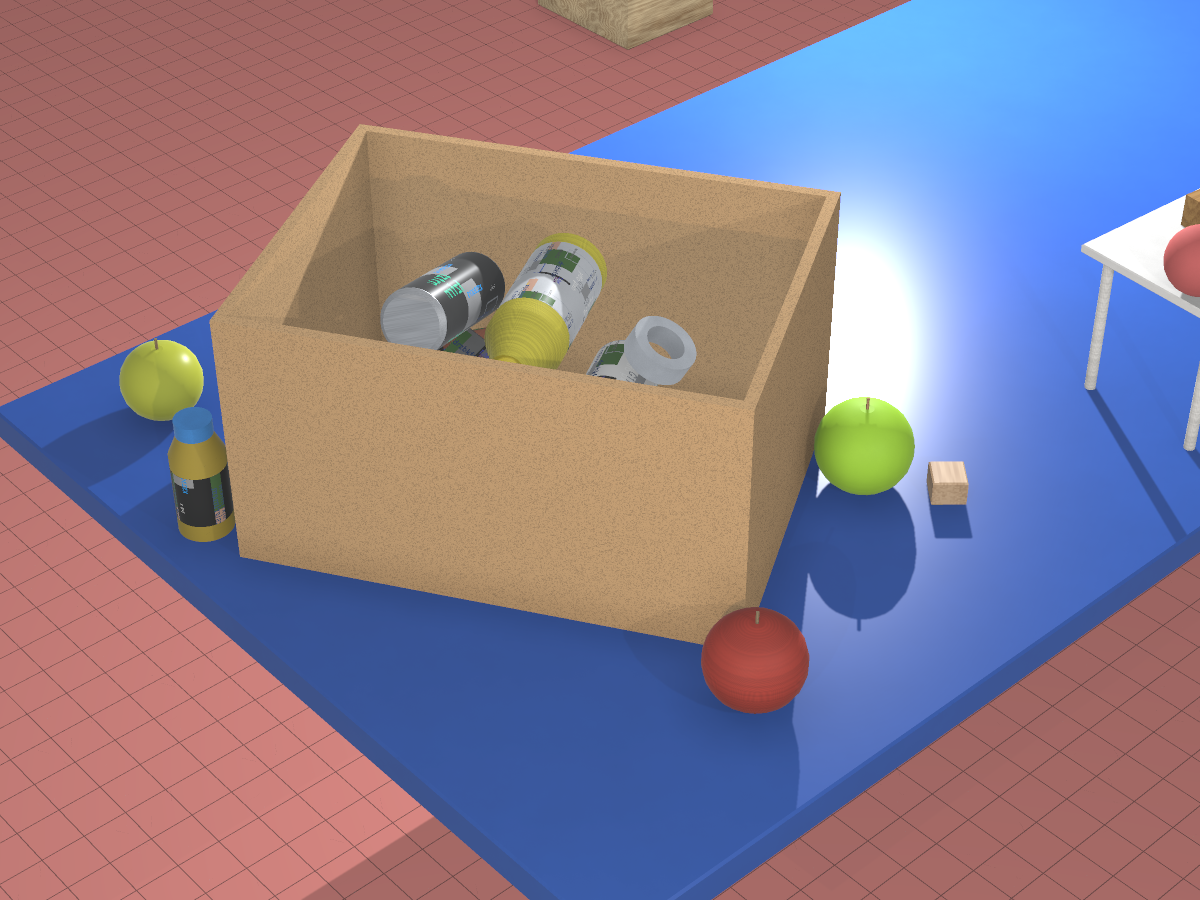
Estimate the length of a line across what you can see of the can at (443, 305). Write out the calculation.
True size ≈ 5.1 cm
Opposite edges: (425, 274), (460, 333)
Apparent size = √((460 − 425)² + (333 − 274)²) = 69 px
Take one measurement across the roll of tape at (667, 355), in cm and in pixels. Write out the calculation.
True size ≈ 5.0 cm
Opposite edges: (633, 330), (686, 370)
Apparent size = √((686 − 633)² + (370 − 330)²) = 66 px
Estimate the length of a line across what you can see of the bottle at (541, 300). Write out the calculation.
True size ≈ 6.0 cm
Opposite edges: (513, 284), (581, 323)
Apparent size = √((581 − 513)² + (323 − 284)²) = 78 px
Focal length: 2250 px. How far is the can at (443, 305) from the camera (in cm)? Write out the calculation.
Distance from the camera = focal length × true size ÷ apparent size = 2250 × 5.1 ÷ 69 = 166.3 cm
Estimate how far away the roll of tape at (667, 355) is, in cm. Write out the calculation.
Distance from the camera = focal length × true size ÷ apparent size = 2250 × 5.0 ÷ 66 = 170.5 cm
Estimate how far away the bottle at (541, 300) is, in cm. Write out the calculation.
Distance from the camera = focal length × true size ÷ apparent size = 2250 × 6.0 ÷ 78 = 173.1 cm
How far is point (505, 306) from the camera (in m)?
1.697
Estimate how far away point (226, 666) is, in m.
2.816
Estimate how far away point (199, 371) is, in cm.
186.9
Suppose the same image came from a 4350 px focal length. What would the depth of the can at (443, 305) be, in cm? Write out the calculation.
Distance from the camera = focal length × true size ÷ apparent size = 4350 × 5.1 ÷ 69 = 321.5 cm
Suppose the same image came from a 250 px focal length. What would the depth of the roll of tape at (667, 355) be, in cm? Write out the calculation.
Distance from the camera = focal length × true size ÷ apparent size = 250 × 5.0 ÷ 66 = 18.9 cm
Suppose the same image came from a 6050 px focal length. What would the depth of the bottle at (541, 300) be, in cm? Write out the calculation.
Distance from the camera = focal length × true size ÷ apparent size = 6050 × 6.0 ÷ 78 = 465.4 cm
